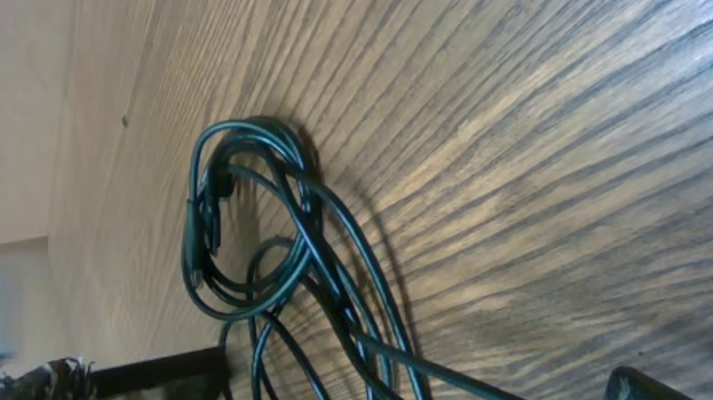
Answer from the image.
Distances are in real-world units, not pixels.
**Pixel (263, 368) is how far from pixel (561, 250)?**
21.8 cm

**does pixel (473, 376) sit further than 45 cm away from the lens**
no

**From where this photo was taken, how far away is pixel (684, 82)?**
11.7 cm

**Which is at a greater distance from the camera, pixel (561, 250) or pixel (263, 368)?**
pixel (263, 368)

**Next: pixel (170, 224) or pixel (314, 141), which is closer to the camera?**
pixel (314, 141)

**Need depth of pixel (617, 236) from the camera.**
13.5 cm

